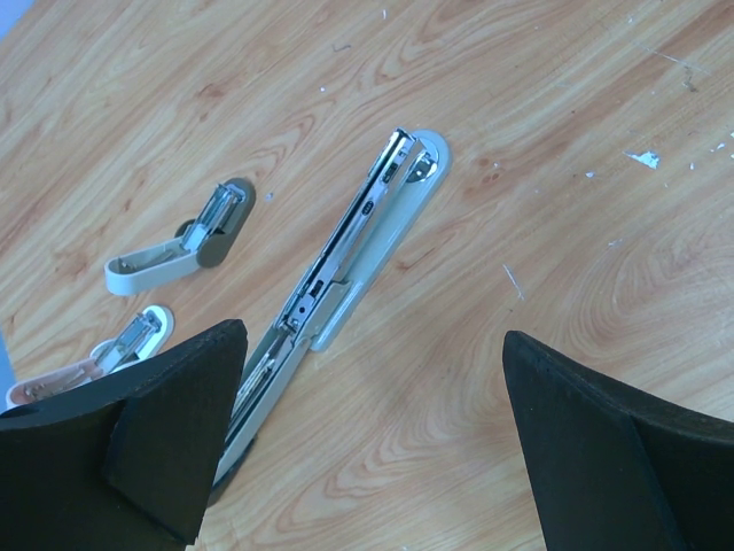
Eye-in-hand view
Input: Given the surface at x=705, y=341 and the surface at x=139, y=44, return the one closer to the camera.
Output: The surface at x=705, y=341.
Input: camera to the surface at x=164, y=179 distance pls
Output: Roughly 35.2cm.
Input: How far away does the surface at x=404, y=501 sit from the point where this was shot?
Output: Roughly 25.8cm.
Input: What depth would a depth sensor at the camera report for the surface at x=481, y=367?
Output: Roughly 25.2cm.
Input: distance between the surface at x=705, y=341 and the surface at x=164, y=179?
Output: Roughly 37.2cm.
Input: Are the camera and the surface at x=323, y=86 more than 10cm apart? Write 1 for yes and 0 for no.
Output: 1
